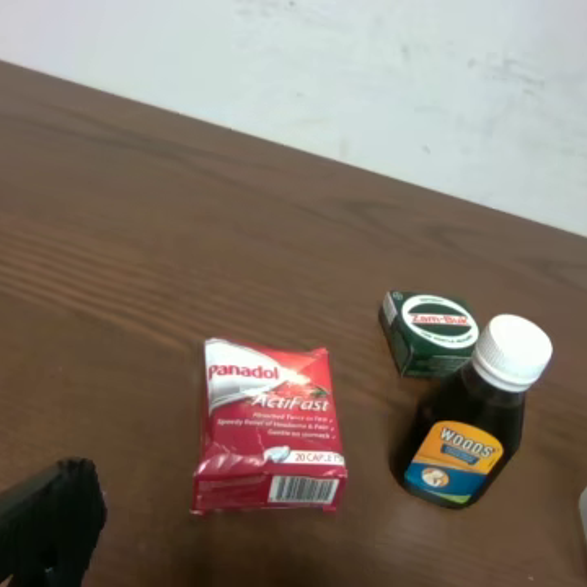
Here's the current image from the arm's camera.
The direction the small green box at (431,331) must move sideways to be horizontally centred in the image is left.
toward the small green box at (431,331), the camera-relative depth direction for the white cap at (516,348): farther
